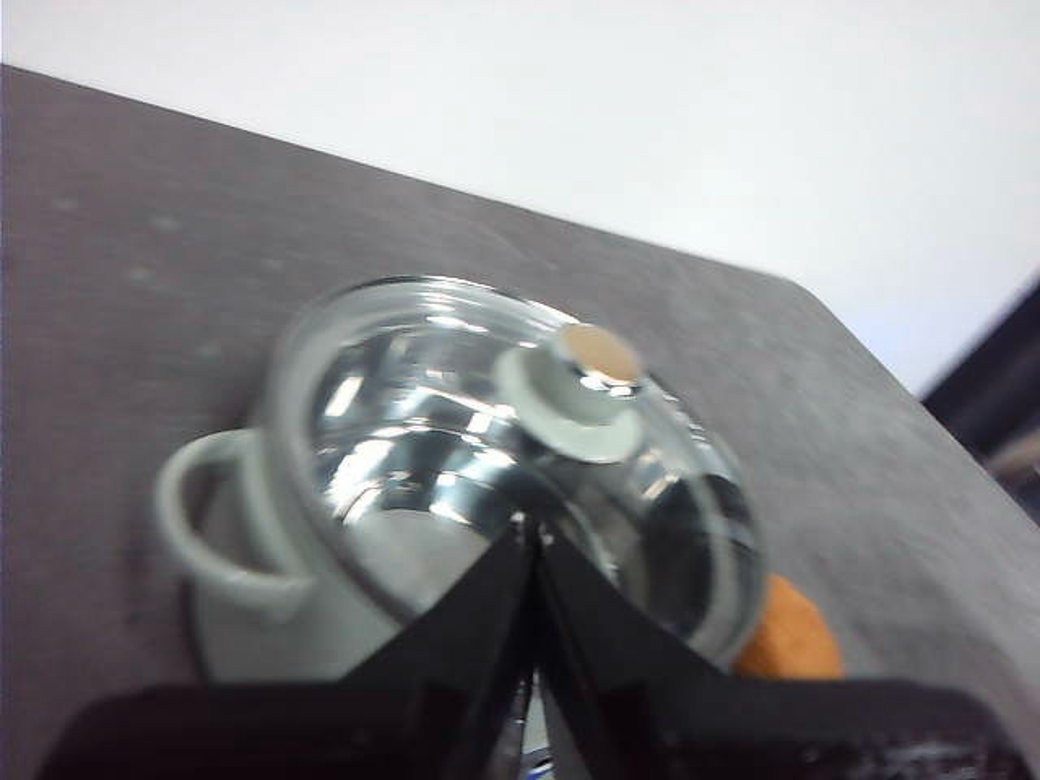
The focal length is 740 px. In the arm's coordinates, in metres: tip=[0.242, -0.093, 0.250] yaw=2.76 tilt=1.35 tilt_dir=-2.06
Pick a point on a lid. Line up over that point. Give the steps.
Lid: pixel (442, 410)
Going straight down, the gripper lands: below the image
Gap right in the image ≈ 0.017 m
Gap up in the image ≈ 0.232 m
Image right, in the arm's axes = (cos(yaw), sin(yaw)) = (cos(2.76), sin(2.76)) = (-0.928, 0.372)
Image up, in the arm's axes = (-sin(yaw), cos(yaw)) = (-0.372, -0.928)
Move = gap right * image right + gap up * image up = 0.017 * (-0.928, 0.372) + 0.232 * (-0.372, -0.928) = (-0.102, -0.209) m
Target = tip + move = (0.242, -0.093) + (-0.102, -0.209) = (0.140, -0.302) m
Length of the move = sqrt((-0.102)^2 + (-0.209)^2) = 0.233 m
Lined up already (within 0.02 m)? 0.233 >= 0.02, so no
